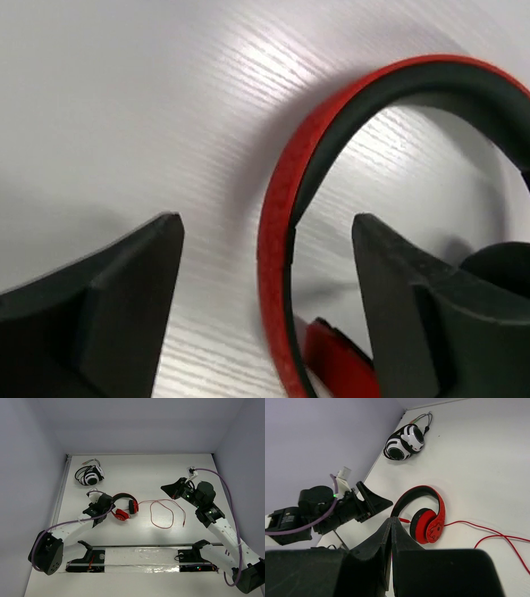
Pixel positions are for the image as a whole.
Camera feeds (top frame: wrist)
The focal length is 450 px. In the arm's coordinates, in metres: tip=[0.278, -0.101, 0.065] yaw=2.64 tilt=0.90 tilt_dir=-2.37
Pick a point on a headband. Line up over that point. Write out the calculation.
Headband: at (415, 81)
Where the gripper would land: (226, 203)
Gap right in the image: about 0.075 m
Gap up in the image: about 0.053 m
Image right, in the arm's axes = (cos(yaw), sin(yaw)) = (cos(2.64), sin(2.64)) = (-0.877, 0.481)
Image up, in the arm's axes = (-sin(yaw), cos(yaw)) = (-0.481, -0.877)
Move = gap right * image right + gap up * image up = 0.075 * (-0.877, 0.481) + 0.053 * (-0.481, -0.877) = (-0.091, -0.010) m
Target = tip + move = (0.278, -0.101) + (-0.091, -0.010) = (0.187, -0.111) m
Distance to move = sqrt((-0.091)^2 + (-0.010)^2) = 0.092 m
Lined up before moving (within 0.02 m)? 0.092 >= 0.02, so no
